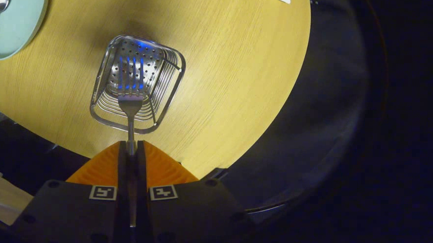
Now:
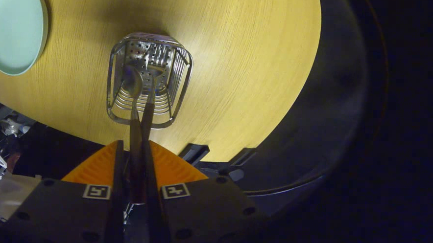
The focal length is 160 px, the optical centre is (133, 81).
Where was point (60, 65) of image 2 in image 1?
[43, 58]
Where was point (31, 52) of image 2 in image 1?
[19, 38]
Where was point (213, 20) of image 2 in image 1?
[203, 38]
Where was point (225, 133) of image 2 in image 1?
[199, 151]
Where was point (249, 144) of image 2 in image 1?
[221, 165]
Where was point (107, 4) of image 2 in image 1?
[107, 7]
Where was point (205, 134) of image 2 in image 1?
[180, 150]
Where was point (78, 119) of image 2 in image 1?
[48, 119]
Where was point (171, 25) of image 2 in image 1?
[163, 36]
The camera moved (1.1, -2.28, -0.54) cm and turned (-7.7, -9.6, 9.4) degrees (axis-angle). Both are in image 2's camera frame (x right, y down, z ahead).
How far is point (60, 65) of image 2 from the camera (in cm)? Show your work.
Same point in image 1: (43, 58)
Lens distortion: too large to triangulate
Estimated depth ≈ 26.3 cm
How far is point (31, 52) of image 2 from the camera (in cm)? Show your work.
Same point in image 1: (19, 38)
Lens distortion: too large to triangulate
Estimated depth ≈ 24.9 cm
